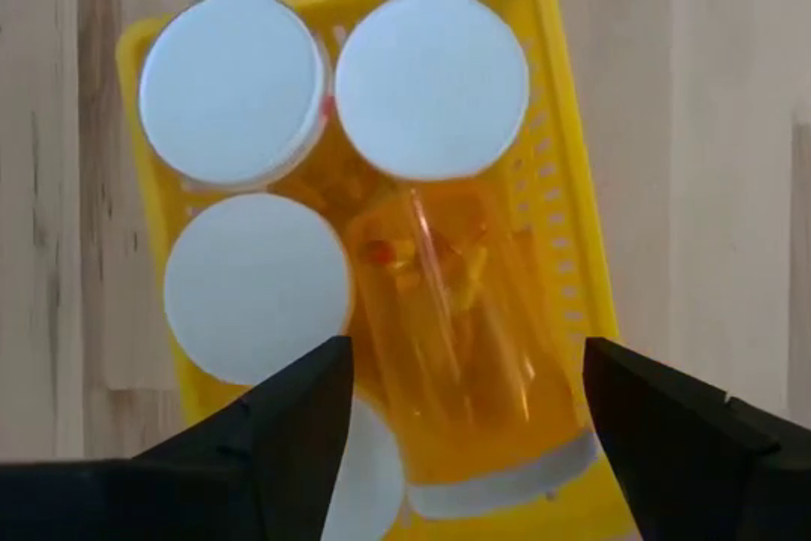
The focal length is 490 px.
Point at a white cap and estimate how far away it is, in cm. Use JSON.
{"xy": [431, 90], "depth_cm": 11.1}
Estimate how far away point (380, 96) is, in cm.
11.1
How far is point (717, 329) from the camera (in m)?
0.178
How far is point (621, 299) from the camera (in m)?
0.179
